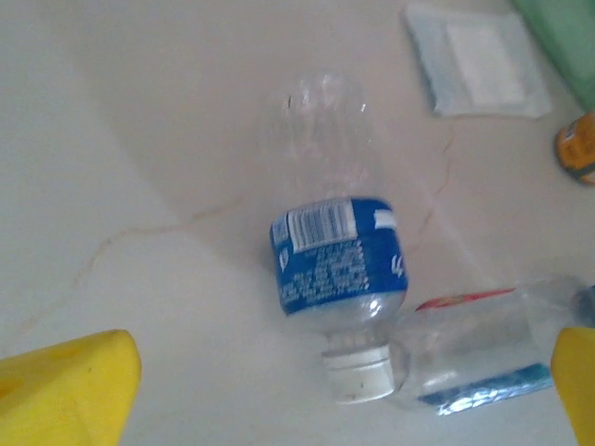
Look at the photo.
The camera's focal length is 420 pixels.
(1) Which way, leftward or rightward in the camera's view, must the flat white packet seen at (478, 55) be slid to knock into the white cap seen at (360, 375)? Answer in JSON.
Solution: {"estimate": "leftward"}
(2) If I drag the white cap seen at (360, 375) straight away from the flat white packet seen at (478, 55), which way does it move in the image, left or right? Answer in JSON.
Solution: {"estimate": "left"}
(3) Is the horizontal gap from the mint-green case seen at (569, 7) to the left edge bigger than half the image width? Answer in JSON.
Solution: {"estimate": "yes"}
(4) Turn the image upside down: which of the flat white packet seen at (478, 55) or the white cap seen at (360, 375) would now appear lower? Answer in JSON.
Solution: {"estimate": "the flat white packet"}
